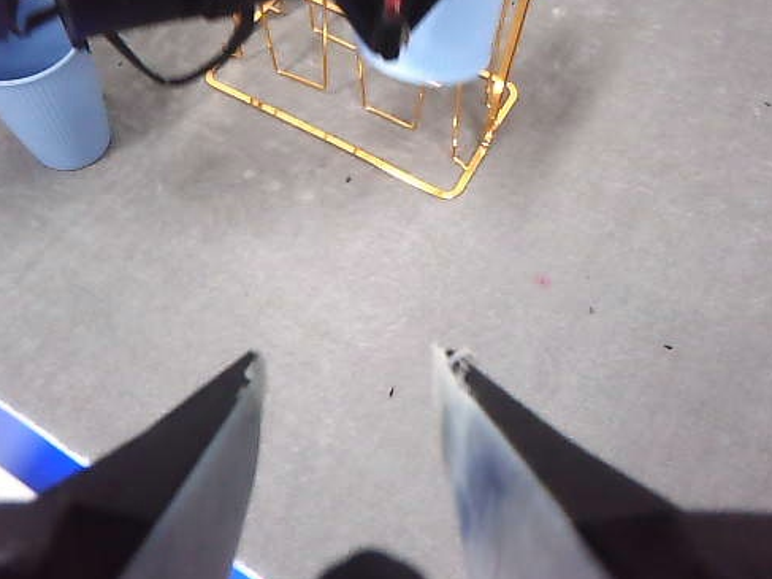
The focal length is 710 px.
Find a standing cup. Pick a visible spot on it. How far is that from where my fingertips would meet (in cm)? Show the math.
Where the fingertips would meet: at (360, 368), depth ≈ 13.4 cm
Standing cup: at (45, 91), depth ≈ 44.3 cm
Ahead = object depth - fingertip depth = 44.3 - 13.4 = 30.9 cm
Right of the fingertips ≈ -19.5 cm
Down from the fingertips ≈ -11.2 cm
Straight-line distance = √(ahead² + right² + down²) = √(30.9² + (-19.5)² + (-11.2)²) = 38.2 cm
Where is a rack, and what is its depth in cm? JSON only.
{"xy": [454, 191], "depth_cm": 52.1}
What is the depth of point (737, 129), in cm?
55.5
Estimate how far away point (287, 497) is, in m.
0.414
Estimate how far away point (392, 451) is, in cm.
42.9
